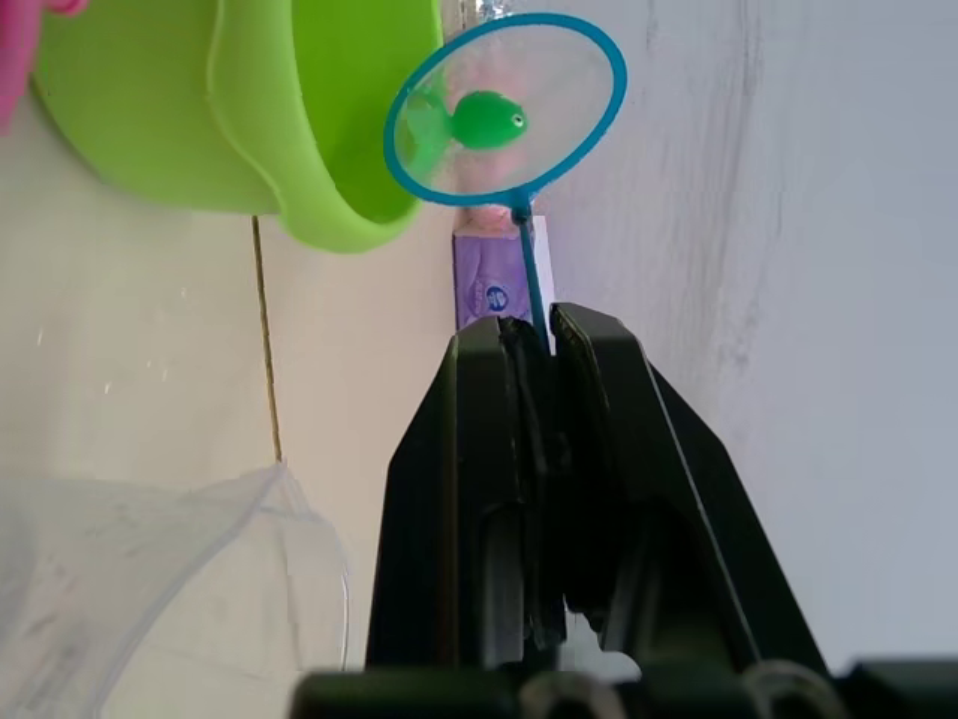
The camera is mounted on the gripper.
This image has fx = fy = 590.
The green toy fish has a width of 0.019 meters.
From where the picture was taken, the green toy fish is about 0.161 meters away.
